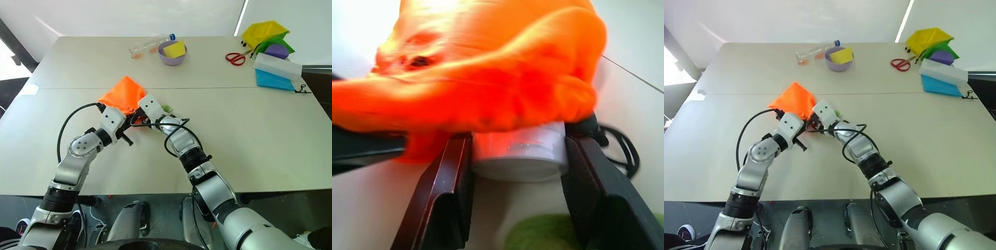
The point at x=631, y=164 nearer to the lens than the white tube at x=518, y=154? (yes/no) no
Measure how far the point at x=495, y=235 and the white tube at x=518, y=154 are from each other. 3.7 cm
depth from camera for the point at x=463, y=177 6.5 cm
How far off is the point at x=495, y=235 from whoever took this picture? 7.9 cm
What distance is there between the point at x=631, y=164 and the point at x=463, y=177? 7.9 cm
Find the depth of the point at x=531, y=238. 7.8 cm
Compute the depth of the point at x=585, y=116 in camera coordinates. 8.0 cm
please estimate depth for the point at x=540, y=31 6.3 cm
